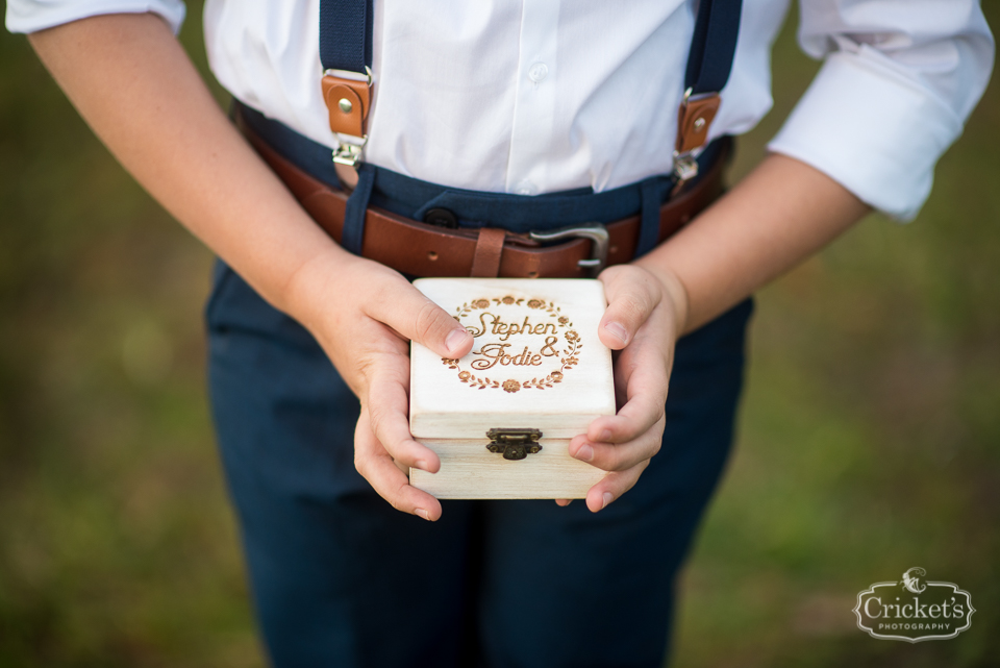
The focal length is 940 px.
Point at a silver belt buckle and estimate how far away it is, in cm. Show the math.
Pixel: (581, 233)
Opposite edges: (530, 231), (606, 252)
Apparent span = √((606 - 530)² + (252 - 231)²) = 79 px
True span ≈ 4.0 cm
Distance = focal length × true span / apparent span = 940 × 4.0 / 79 = 47.6 cm
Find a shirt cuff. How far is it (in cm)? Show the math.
Pixel: (870, 133)
Opposite edges: (803, 96), (932, 169)
Apparent span = √((932 - 803)² + (169 - 96)²) = 148 px
True span ≈ 7.8 cm
Distance = focal length × true span / apparent span = 940 × 7.8 / 148 = 49.5 cm
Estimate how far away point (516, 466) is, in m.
0.440
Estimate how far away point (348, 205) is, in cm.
47.5
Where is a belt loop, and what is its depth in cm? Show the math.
Pixel: (357, 209)
Opposite edges: (349, 250), (367, 163)
Apparent span = √((367 - 349)² + (250 - 163)²) = 89 px
True span ≈ 4.5 cm
Distance = focal length × true span / apparent span = 940 × 4.5 / 89 = 47.5 cm
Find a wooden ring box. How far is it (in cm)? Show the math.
Pixel: (511, 389)
Opposite edges: (480, 497), (543, 280)
Apparent span = √((543 - 480)² + (497 - 280)²) = 226 px
True span ≈ 10.5 cm
Distance = focal length × true span / apparent span = 940 × 10.5 / 226 = 43.7 cm
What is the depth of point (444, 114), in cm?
43.9
